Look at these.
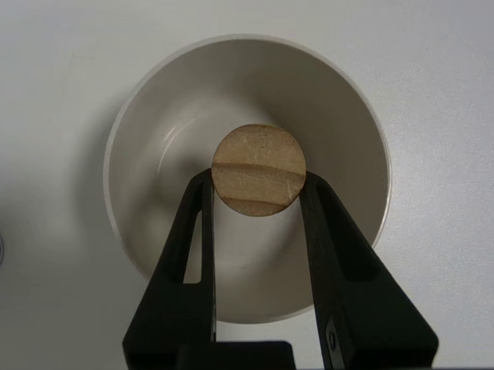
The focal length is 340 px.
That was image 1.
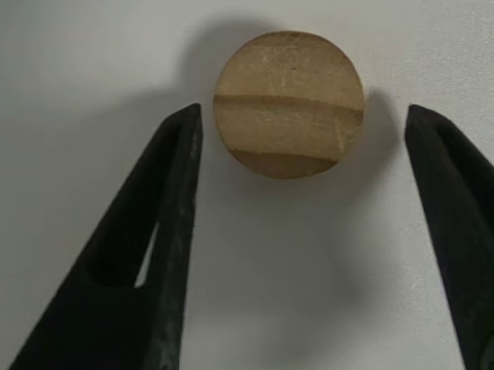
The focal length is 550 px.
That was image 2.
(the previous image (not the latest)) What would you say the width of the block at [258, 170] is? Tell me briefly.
Roughly 33 mm.
